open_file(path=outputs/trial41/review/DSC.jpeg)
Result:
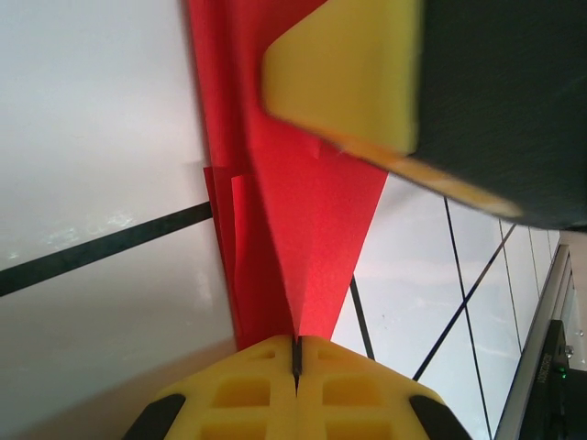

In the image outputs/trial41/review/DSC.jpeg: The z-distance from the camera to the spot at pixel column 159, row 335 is 7.6cm.
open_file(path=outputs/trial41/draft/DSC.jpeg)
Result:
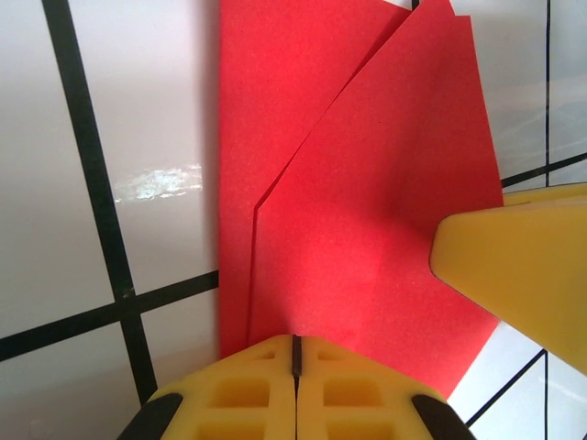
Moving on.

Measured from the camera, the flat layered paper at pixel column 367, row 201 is 10.0cm away.
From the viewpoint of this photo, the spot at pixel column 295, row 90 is 8.6cm away.
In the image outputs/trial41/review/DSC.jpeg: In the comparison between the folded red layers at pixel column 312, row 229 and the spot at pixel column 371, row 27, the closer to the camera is the spot at pixel column 371, row 27.
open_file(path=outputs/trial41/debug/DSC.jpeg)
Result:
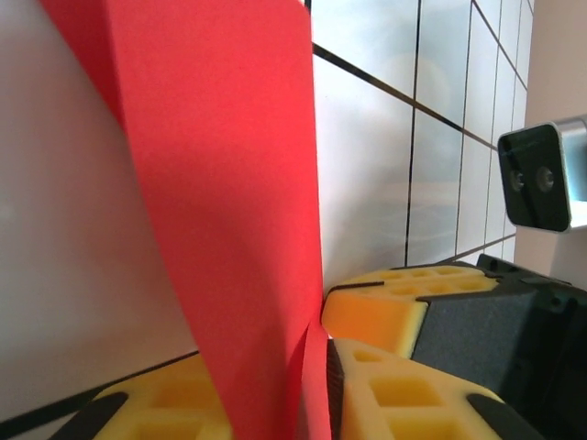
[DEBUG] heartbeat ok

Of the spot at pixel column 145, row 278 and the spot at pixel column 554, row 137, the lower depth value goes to the spot at pixel column 145, row 278.
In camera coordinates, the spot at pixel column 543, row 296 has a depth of 12.0cm.
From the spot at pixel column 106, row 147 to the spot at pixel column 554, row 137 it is 14.5cm.
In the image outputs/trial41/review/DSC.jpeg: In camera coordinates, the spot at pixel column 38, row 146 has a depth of 6.3cm.
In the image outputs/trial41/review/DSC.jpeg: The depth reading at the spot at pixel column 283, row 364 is 7.5cm.
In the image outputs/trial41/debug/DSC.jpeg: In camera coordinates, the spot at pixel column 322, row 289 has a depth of 14.5cm.
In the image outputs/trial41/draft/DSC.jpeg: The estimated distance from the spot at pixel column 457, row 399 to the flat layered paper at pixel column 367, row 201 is 10.5cm.
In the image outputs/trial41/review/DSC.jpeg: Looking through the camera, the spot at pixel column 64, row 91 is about 6.6cm away.
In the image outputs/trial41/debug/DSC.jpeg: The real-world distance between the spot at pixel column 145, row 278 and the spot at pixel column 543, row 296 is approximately 12.4cm.
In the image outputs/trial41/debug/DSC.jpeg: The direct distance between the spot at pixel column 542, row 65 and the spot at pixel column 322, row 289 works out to 60.2cm.
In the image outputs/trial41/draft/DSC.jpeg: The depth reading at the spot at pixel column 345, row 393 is 7.2cm.
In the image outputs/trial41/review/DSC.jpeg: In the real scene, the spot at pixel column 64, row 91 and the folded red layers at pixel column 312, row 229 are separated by 6.9cm, point to point.
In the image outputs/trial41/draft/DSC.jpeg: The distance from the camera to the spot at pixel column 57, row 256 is 6.5cm.
